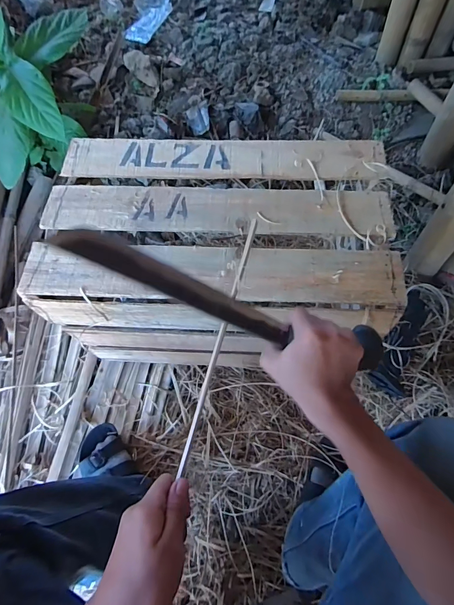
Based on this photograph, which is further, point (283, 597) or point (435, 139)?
point (435, 139)

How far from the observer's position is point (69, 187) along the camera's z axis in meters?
0.624

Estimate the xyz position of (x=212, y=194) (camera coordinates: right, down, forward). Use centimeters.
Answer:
(-2.6, -19.0, 61.1)

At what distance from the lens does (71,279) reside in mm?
550

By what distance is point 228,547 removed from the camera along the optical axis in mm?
669

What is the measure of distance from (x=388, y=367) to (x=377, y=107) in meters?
0.957

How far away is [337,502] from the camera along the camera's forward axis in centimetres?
51.3

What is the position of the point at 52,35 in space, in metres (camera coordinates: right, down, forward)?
(-0.439, -0.674, 0.877)

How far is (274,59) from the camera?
1345 mm

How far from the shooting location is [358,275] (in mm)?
519

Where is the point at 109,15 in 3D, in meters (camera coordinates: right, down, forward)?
(-0.490, -1.199, 1.454)

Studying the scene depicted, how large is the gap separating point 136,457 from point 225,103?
1.215m

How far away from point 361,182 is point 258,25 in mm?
1259

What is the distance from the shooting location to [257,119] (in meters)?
1.237

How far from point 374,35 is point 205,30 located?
678mm

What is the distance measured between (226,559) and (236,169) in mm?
740

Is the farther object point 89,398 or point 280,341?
point 89,398

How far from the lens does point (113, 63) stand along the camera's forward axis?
4.338 ft

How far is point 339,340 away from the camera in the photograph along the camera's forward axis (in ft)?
1.178

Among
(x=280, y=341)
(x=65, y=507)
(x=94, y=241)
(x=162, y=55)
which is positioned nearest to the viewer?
(x=94, y=241)

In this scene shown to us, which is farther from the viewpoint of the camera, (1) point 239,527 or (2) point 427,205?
(2) point 427,205

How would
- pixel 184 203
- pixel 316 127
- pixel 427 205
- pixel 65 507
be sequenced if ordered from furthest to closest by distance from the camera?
pixel 316 127 → pixel 427 205 → pixel 184 203 → pixel 65 507

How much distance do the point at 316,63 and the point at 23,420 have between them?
1.529 metres
